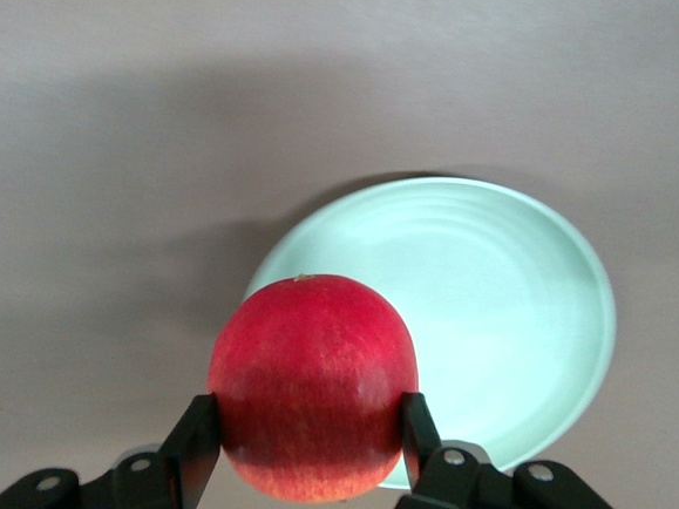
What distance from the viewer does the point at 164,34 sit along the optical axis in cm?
23.4

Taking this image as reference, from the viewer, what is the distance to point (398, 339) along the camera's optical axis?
149 millimetres

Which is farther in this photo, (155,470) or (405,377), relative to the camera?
(405,377)

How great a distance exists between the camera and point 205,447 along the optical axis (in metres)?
0.14

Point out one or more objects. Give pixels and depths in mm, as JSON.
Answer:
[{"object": "pomegranate", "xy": [314, 385], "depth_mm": 130}, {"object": "green plate", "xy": [513, 306], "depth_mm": 284}]

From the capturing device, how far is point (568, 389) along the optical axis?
0.961 ft

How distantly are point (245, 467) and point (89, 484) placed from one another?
44mm

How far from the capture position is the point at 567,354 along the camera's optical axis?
11.33 inches

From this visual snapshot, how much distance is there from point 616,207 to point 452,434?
185 mm

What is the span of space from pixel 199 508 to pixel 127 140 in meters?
0.29

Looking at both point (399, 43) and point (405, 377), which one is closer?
point (405, 377)

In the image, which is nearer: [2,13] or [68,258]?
[2,13]

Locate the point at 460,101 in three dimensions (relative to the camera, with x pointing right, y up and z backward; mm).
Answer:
(66, 83, -245)

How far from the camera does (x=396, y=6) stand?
0.748 feet

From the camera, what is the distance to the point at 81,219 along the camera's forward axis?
0.27m

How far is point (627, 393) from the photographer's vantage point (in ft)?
1.05

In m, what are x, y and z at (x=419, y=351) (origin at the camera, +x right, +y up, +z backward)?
(0.052, -0.063, -0.297)

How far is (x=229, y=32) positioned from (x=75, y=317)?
0.21 metres
